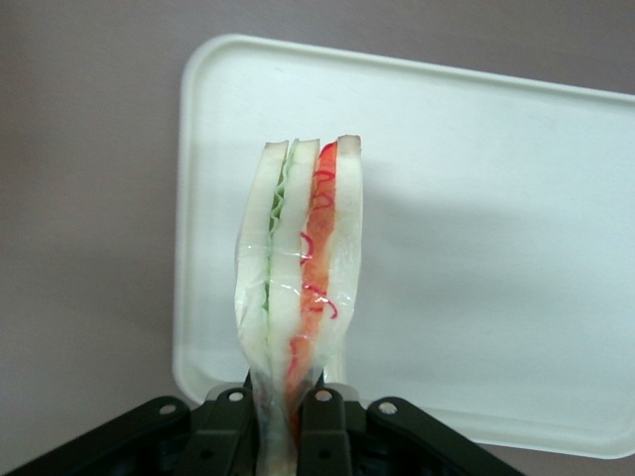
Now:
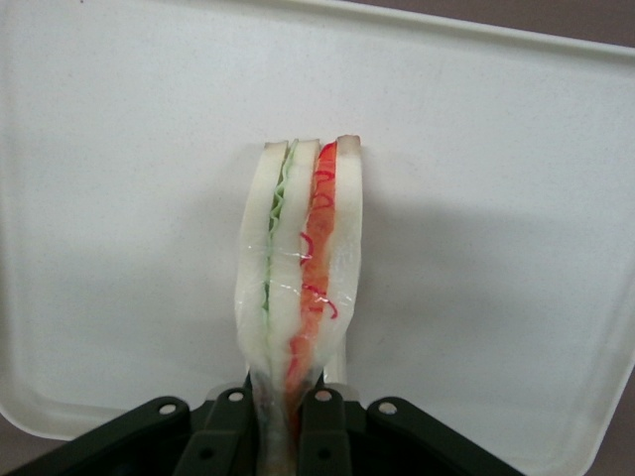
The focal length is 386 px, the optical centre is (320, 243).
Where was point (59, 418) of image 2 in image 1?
hidden
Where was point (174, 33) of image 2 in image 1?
[347, 91]
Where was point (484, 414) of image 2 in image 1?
[567, 392]
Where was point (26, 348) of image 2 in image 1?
[199, 336]
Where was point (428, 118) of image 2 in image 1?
[541, 157]
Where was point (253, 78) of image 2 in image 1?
[406, 126]
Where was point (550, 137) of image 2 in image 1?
out of view
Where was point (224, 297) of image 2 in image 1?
[365, 296]
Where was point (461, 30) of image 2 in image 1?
[575, 90]
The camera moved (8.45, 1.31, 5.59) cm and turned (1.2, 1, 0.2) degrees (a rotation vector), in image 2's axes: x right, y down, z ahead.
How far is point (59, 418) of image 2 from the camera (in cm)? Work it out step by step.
In image 1: hidden, so can't triangulate
Estimated depth ~ 24.8 cm
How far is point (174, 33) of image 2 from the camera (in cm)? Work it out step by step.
In image 1: (347, 91)
Lens distortion: small
With the camera's turn undone = (347, 91) rotated by (-1.2, -1, -0.2) degrees = (340, 100)
Shift in x = 340 - 174 = 166 px
Pixels from centre = 340 - 320 = 20 px
Depth = (focal length * move right - pixels from centre * move ahead) / shift = (386 * 8.45 - 20 * 5.59) / 166 = (3261.7 - 111.8) / 166 = 3149.9 / 166 = 19.0 cm
